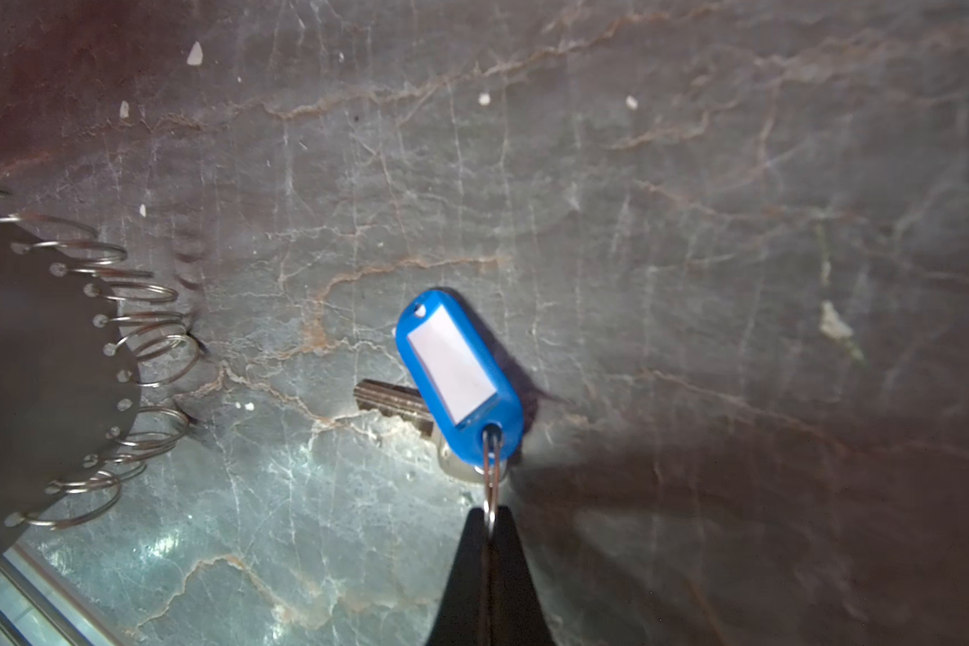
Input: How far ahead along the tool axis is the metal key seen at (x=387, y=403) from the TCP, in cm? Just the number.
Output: 3
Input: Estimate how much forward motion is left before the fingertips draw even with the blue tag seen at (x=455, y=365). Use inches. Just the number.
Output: 1
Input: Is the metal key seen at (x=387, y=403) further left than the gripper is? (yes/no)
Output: Yes
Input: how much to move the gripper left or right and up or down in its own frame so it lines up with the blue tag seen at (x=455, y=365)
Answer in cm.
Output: 1 left, 3 up
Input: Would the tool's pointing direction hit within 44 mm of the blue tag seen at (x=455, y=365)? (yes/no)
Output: Yes
